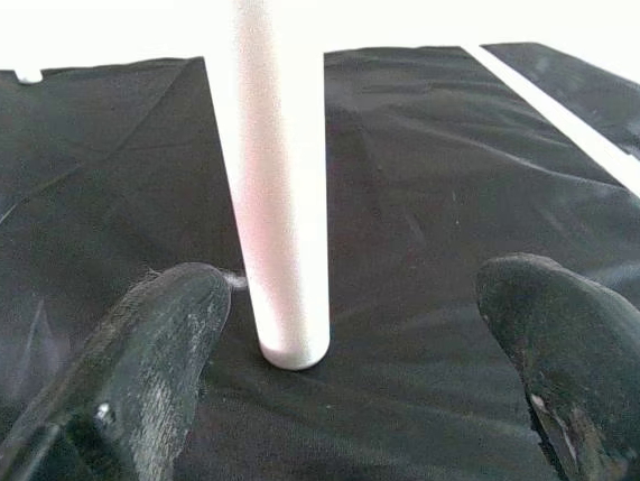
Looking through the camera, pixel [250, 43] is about 12cm away.
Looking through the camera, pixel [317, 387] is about 16cm away.
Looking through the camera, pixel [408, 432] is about 15cm away.
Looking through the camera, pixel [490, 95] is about 48cm away.
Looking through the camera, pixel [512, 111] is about 44cm away.
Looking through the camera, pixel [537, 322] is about 8cm away.
